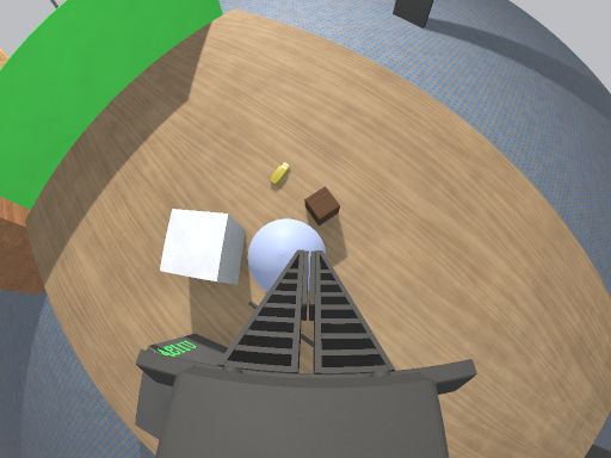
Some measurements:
The plug at (279, 173) is at a depth of 267 millimeters.
Point (246, 36) is more remote from the camera than the cube at (321, 205) by 110 millimeters.
The depth of point (576, 162) exceeds that of the ball at (279, 249) by 820 millimeters.
Point (557, 159) has a depth from the camera of 1010 millimeters.
Of point (276, 273) and point (351, 125), the one nearer the lens is point (276, 273).
Of point (282, 54) and point (523, 341), the more distant from the viewpoint is point (282, 54).
Going straight from point (276, 273) to the cube at (321, 205) covers 84 millimeters.
